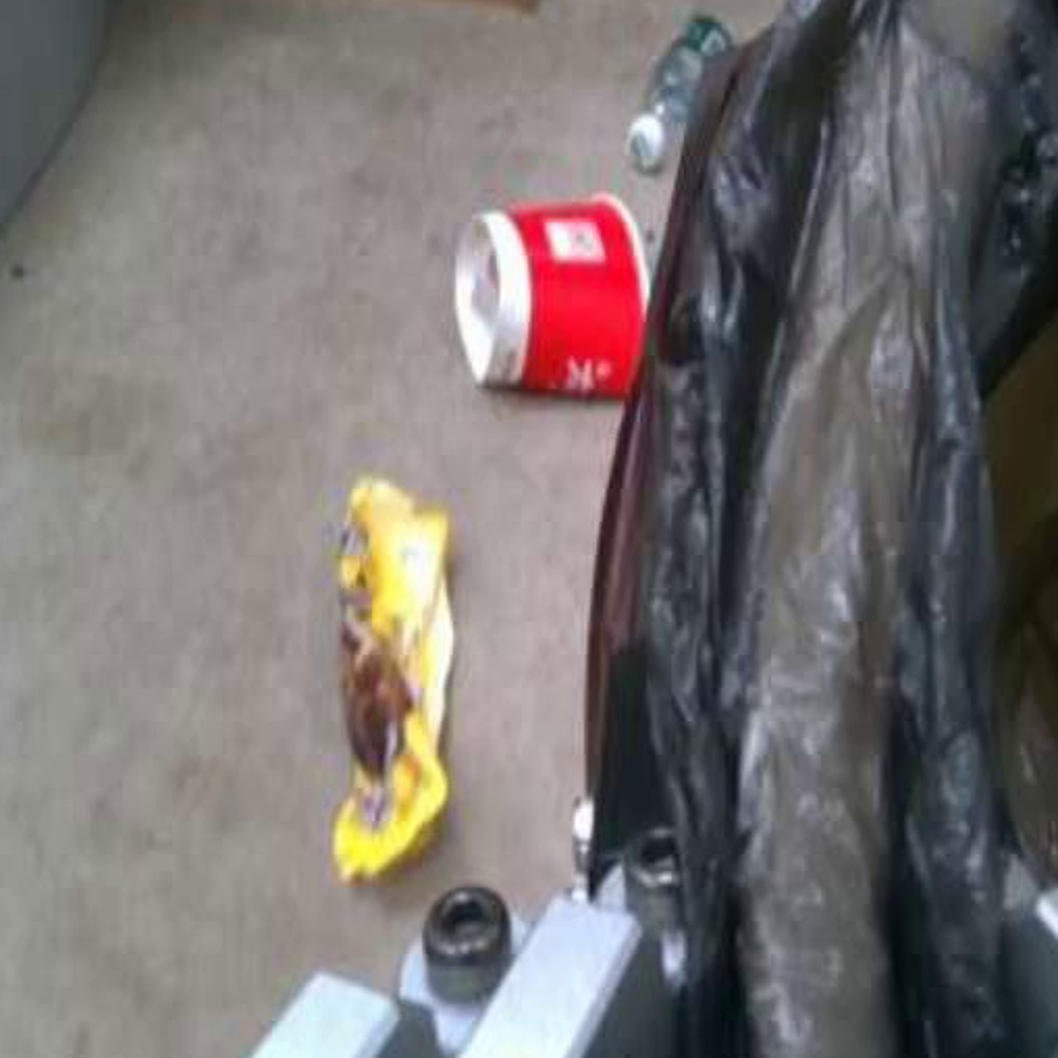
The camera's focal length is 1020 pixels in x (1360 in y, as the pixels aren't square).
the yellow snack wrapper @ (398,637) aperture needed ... 5.4 cm
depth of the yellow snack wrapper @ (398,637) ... 53.0 cm
